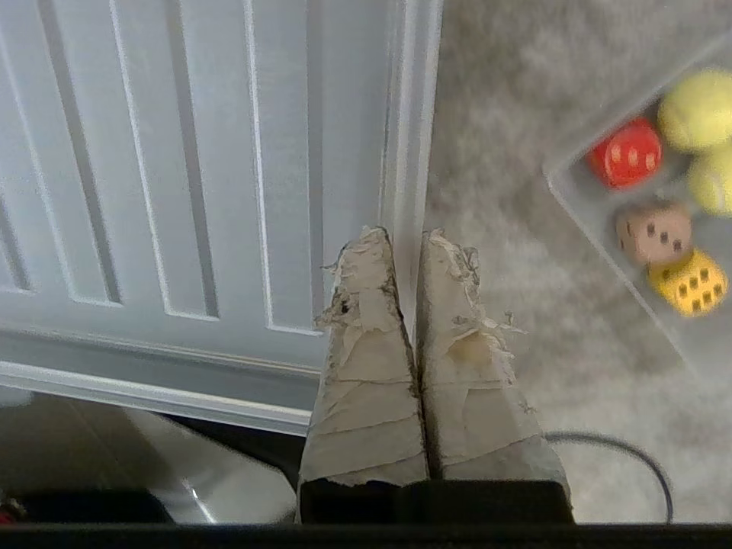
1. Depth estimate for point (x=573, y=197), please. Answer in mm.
485 millimetres
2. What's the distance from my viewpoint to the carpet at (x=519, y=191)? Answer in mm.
489 millimetres
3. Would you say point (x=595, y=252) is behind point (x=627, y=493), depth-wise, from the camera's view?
no
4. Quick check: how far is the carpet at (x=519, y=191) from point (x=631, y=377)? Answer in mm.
248 millimetres
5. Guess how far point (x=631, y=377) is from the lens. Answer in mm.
543 millimetres
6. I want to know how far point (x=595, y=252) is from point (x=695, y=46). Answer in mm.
198 millimetres
